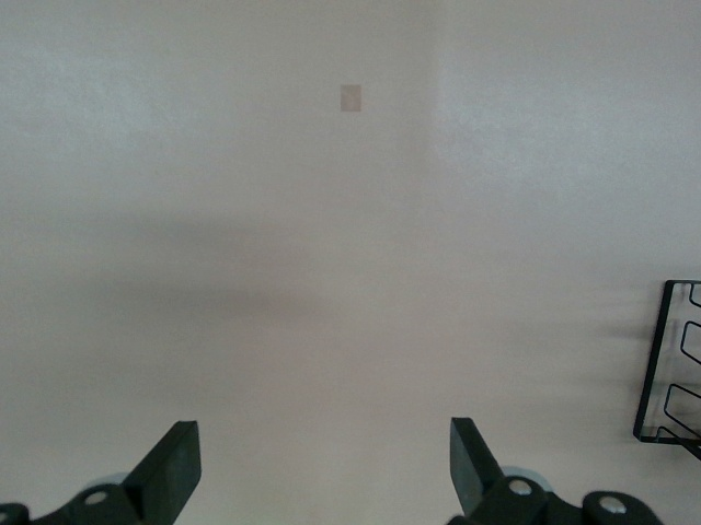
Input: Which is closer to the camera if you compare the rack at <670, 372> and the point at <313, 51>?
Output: point at <313, 51>
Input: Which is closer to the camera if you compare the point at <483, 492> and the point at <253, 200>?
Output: point at <483, 492>
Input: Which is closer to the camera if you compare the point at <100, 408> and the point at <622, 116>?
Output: point at <622, 116>
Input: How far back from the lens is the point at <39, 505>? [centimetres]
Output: 62.4
